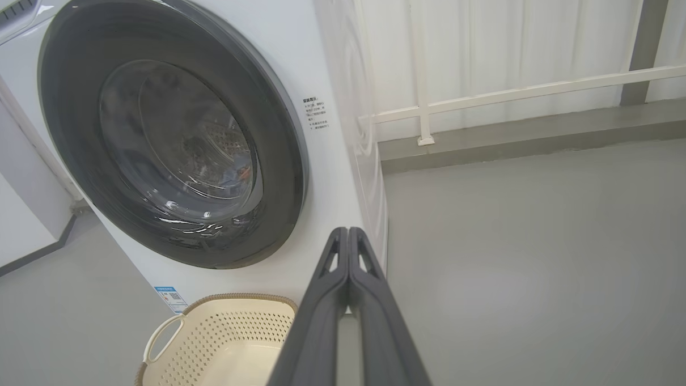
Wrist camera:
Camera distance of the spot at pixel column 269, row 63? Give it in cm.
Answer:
36.2cm
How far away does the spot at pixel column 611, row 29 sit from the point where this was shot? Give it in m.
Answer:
0.887m
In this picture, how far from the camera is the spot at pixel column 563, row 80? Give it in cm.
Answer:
99.6cm
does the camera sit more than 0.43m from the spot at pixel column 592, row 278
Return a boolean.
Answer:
True
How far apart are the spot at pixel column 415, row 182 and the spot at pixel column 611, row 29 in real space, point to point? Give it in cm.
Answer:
83.1cm
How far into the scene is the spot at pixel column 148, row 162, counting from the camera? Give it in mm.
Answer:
529mm
